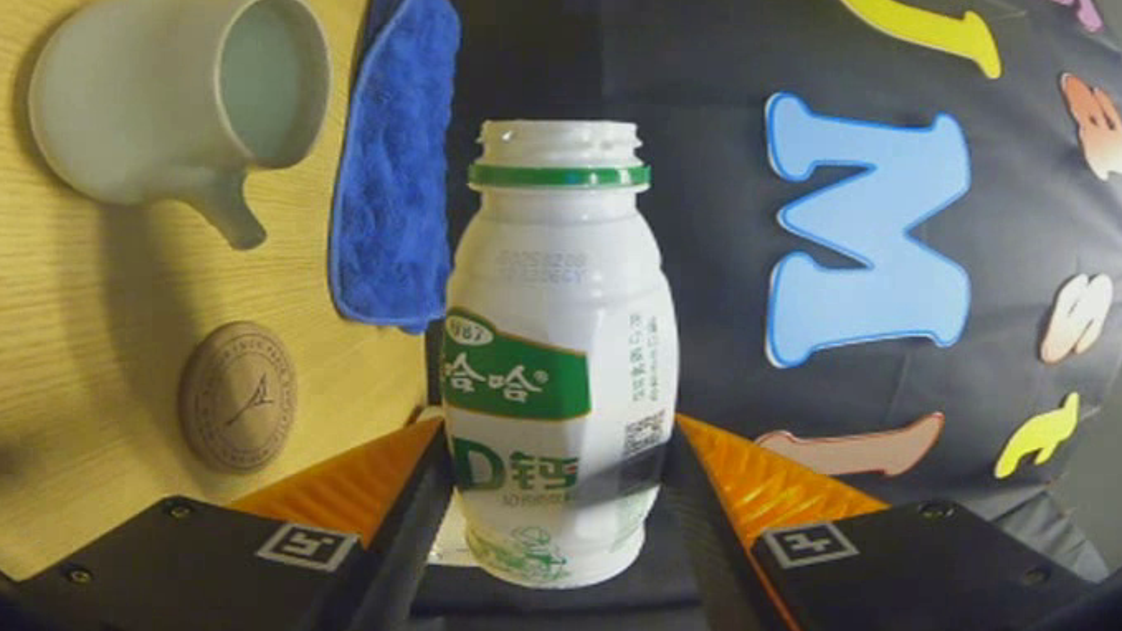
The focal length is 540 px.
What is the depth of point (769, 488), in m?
0.10
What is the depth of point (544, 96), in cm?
63.4
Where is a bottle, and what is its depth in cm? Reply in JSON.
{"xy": [556, 355], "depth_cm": 10.6}
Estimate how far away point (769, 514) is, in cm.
8.7
